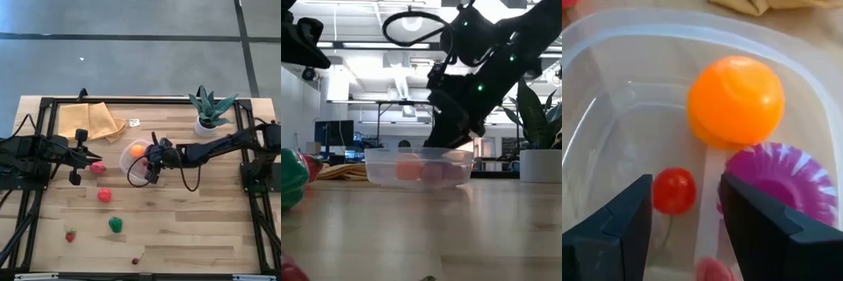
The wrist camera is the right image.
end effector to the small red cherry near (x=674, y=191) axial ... 1.7 cm
